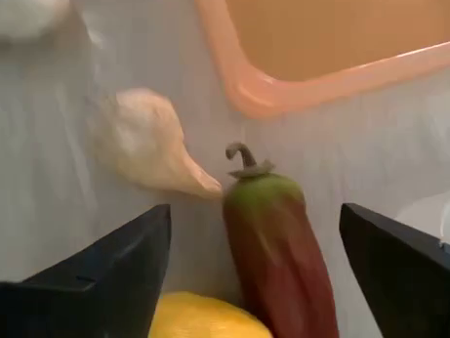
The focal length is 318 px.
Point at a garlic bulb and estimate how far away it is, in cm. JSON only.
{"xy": [146, 143], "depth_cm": 13.5}
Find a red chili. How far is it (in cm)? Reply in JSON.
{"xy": [276, 241], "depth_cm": 14.5}
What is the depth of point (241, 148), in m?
0.176
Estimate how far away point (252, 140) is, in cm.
17.8
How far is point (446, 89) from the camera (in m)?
0.200
